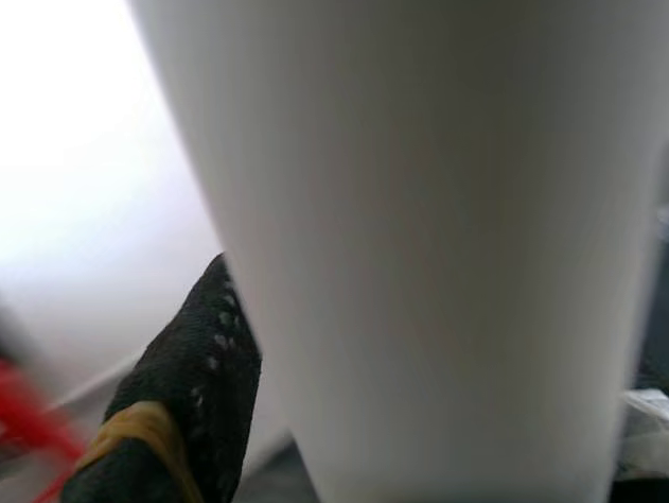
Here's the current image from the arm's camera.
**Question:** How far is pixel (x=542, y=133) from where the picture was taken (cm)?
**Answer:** The depth is 7.4 centimeters.

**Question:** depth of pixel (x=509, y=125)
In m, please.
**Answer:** The depth is 0.068 meters.

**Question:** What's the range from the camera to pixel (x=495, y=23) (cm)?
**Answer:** It's 6.0 centimeters away.

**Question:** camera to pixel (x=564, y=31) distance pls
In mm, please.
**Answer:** Roughly 64 millimeters from the viewpoint.

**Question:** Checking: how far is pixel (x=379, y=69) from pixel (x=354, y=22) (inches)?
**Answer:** About 0.3 inches apart.

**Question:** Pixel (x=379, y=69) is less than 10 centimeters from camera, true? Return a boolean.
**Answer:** True

